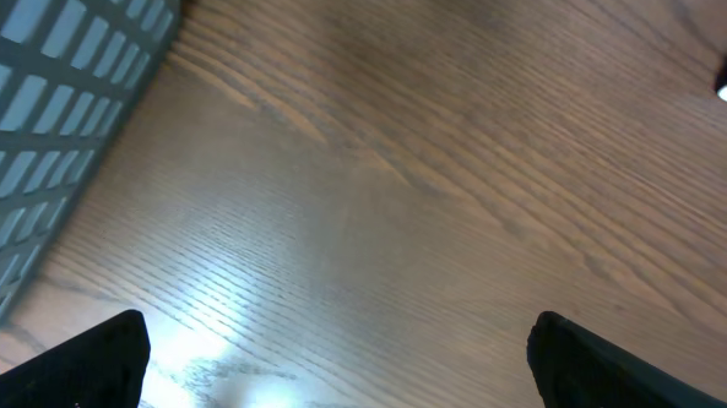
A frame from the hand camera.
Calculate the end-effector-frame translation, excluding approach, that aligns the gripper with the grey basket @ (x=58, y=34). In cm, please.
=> 11.6 to the left, 5.9 up
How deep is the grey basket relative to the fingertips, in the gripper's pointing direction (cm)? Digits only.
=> 10.6
